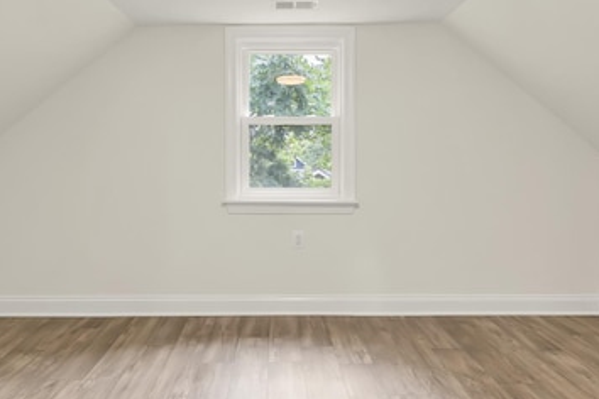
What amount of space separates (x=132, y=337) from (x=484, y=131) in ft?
9.59

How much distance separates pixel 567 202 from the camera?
419 cm

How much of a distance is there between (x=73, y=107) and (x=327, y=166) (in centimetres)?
198

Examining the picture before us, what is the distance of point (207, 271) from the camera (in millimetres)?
4173

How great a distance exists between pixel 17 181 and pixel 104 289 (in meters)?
1.04

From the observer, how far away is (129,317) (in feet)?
13.5

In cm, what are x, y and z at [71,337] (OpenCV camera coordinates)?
(-152, 92, 366)

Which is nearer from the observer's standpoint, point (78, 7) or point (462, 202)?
point (78, 7)

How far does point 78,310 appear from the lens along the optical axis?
13.5ft

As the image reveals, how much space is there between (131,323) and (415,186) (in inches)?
91.1

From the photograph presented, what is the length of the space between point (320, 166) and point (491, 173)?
1.28m

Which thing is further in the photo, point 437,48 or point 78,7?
point 437,48

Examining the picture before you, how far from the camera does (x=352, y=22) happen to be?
4.09m

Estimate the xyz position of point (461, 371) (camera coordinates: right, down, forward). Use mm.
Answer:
(894, 951, 3128)

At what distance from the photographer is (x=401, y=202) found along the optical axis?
4.19 meters

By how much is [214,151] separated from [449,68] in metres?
1.88

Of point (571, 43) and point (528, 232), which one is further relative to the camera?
point (528, 232)

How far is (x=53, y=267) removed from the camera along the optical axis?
13.5 ft

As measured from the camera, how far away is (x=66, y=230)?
13.5ft

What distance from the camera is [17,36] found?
3003mm

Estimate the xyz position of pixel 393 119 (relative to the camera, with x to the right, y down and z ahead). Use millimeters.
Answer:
(704, -609, 4173)
